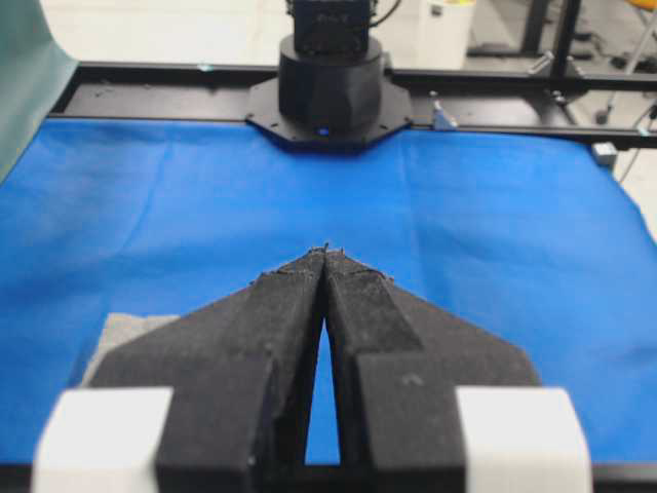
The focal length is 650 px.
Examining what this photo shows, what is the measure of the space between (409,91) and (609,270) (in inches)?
16.31

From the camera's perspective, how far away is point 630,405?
0.09 m

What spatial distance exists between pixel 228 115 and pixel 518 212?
1.228ft

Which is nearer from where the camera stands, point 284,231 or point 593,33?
point 284,231

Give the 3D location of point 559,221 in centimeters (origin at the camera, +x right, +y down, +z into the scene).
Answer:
(24.2, -2.1, 65.0)

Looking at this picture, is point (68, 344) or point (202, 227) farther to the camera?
point (202, 227)

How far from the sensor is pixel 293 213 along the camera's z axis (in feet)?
2.14

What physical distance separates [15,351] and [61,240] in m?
0.55

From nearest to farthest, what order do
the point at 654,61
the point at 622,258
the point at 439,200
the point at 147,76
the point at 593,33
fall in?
the point at 622,258 < the point at 439,200 < the point at 147,76 < the point at 654,61 < the point at 593,33

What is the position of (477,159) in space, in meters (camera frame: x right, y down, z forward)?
(0.184, -0.094, 0.748)

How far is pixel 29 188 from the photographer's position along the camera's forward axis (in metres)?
0.68

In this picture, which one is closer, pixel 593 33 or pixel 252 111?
pixel 252 111

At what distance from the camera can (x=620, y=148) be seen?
30.84 inches

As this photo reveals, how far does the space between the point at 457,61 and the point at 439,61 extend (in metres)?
0.07

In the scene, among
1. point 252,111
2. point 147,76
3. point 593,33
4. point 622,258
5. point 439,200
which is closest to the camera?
point 622,258

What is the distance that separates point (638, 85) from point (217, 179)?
0.61m

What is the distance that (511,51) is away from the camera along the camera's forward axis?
3.15 m

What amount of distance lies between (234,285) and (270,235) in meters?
0.08

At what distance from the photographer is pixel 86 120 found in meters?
0.81

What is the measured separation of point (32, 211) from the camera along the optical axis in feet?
2.11

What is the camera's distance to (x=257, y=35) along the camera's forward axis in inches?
93.39

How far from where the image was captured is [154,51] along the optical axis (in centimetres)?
218.3

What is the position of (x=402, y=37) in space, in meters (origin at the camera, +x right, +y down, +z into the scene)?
(0.374, -0.892, 2.843)
